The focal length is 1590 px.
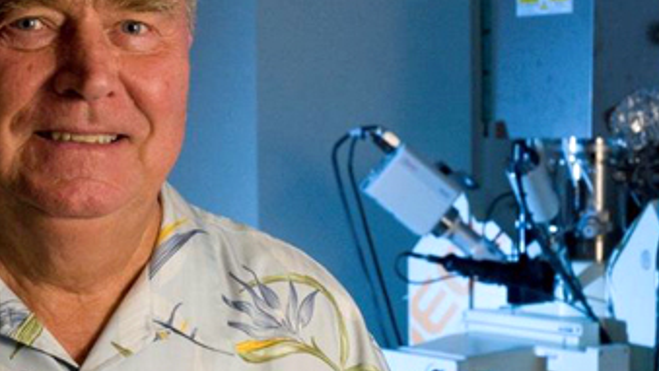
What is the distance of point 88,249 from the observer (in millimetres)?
1221

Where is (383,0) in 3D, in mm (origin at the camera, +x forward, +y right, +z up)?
(3384, 115, 392)

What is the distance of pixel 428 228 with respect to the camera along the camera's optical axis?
2.96 meters

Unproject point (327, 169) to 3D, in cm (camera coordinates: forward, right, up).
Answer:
(331, 0, 3)

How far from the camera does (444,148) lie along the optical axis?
3530 millimetres

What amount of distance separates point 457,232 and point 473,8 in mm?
781

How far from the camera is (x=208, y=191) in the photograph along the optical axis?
3336mm

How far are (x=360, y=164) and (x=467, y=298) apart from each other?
433 millimetres

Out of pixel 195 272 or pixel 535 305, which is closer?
pixel 195 272

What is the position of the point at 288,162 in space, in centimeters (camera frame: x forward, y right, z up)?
(324, -8, 5)

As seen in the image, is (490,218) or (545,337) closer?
(545,337)

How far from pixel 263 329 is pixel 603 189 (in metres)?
1.72

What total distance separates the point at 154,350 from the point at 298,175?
6.58ft

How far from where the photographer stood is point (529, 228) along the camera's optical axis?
9.68 ft

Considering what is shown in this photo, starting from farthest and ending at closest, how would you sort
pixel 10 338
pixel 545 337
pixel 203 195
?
pixel 203 195, pixel 545 337, pixel 10 338

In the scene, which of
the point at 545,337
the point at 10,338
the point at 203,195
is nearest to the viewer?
the point at 10,338

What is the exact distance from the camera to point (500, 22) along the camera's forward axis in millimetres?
3196

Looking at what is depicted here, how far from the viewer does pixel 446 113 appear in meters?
3.52

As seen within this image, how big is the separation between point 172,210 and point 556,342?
1545 millimetres

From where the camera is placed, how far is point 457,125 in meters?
3.55

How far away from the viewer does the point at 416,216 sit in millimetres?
2945

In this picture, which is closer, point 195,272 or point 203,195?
point 195,272

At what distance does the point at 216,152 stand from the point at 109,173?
2.13 metres
